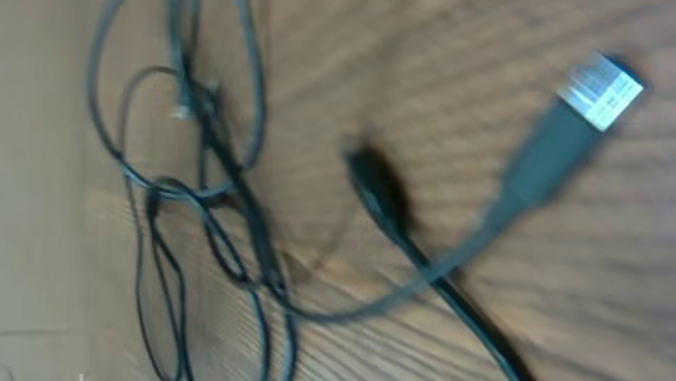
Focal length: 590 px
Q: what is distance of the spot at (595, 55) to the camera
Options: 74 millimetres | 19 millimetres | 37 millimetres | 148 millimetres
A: 148 millimetres
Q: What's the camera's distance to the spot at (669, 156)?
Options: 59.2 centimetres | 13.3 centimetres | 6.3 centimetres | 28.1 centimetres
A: 13.3 centimetres
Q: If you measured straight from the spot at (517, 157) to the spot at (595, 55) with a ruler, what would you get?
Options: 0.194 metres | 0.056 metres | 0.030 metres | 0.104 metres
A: 0.030 metres
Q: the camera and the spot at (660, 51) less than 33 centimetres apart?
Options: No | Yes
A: Yes
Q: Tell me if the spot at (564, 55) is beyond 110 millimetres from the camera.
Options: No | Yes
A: Yes
